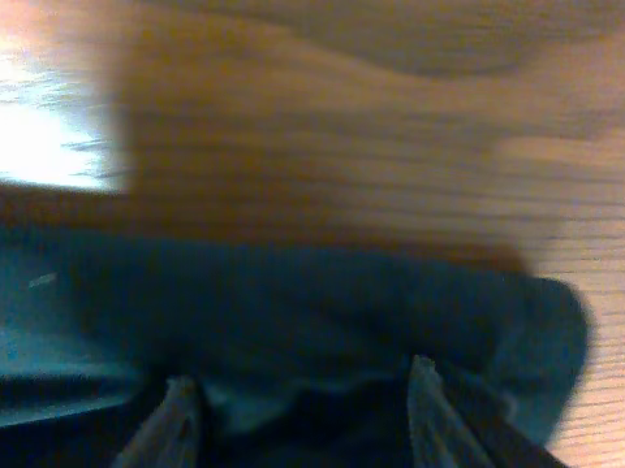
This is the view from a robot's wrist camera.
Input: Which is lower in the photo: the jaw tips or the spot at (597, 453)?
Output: The spot at (597, 453).
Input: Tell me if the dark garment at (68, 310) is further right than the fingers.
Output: No.
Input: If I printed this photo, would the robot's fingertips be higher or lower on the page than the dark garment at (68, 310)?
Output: Lower.
